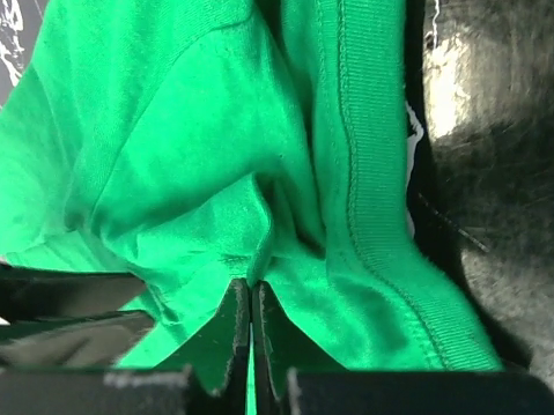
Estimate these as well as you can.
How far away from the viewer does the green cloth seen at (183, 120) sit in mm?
172
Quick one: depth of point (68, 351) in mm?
234
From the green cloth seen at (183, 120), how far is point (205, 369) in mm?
116
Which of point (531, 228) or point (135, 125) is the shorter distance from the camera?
point (531, 228)
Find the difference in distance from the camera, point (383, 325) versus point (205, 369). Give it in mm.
74
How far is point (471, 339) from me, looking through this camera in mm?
129
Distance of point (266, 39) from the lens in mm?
129
